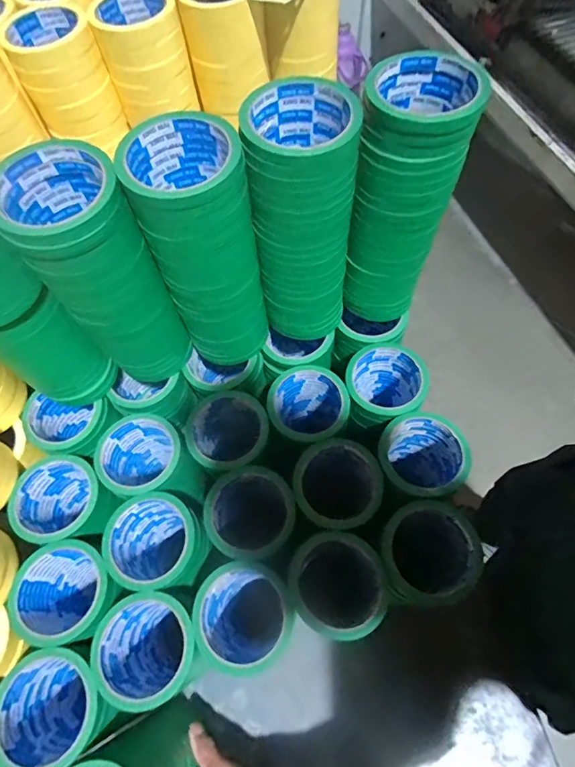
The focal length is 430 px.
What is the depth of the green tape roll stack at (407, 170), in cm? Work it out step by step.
Endpoints: (442, 52), (345, 310)
True size: about 28.1 cm
Apparent size = sqrt((442 - 345)^2 + (310 - 52)^2) = 276 px
Distance from the camera = focal length * true size / apparent size = 430 * 28.1 / 276 = 43.8 cm
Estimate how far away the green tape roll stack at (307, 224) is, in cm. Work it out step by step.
Endpoints: (309, 77), (282, 336)
True size: about 25.8 cm
Apparent size = sqrt((309 - 282)^2 + (336 - 77)^2) = 260 px
Distance from the camera = focal length * true size / apparent size = 430 * 25.8 / 260 = 42.7 cm
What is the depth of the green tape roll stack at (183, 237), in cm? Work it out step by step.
Endpoints: (157, 116), (258, 352)
True size: about 24.9 cm
Apparent size = sqrt((258 - 157)^2 + (352 - 116)^2) = 257 px
Distance from the camera = focal length * true size / apparent size = 430 * 24.9 / 257 = 41.7 cm
